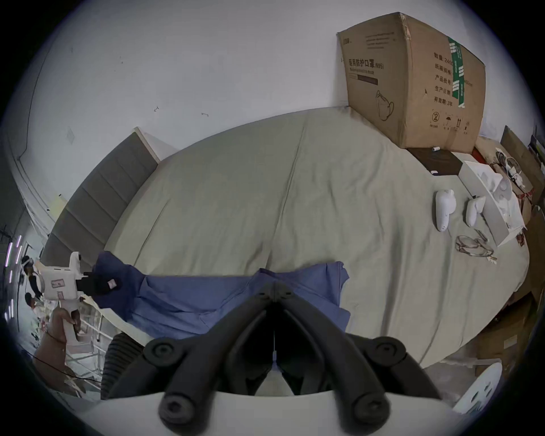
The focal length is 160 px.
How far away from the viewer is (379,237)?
0.885 ft

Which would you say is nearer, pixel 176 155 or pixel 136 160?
pixel 136 160

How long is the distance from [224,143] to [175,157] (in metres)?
0.54

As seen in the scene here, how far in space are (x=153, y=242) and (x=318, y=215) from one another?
1.838ft

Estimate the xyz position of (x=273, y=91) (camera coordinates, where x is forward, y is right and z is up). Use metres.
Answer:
(0.783, 0.005, 0.773)

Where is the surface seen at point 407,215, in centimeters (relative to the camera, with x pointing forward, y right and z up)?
(27.4, 29.7, 0.7)

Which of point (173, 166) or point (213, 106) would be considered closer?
point (213, 106)

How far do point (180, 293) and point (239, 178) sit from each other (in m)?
0.40

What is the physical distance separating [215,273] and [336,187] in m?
0.36

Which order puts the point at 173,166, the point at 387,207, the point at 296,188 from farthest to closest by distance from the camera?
1. the point at 173,166
2. the point at 296,188
3. the point at 387,207

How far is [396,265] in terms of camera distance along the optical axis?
225mm

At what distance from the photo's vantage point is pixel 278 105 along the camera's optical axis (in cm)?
85.6

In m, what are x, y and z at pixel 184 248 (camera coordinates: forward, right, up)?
(0.412, -0.253, -0.085)

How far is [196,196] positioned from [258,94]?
29.19 inches

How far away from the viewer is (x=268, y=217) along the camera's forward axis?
0.39 meters

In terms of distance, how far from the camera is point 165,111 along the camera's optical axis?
2.710 feet

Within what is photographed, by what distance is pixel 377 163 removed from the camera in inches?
15.79

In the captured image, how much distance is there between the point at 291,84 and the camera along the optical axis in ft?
2.44

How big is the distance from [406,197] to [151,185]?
4.459 feet

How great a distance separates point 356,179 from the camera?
0.38 m

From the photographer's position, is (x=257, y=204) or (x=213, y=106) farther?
(x=213, y=106)

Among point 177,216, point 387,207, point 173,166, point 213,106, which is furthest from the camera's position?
point 173,166

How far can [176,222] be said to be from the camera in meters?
0.51
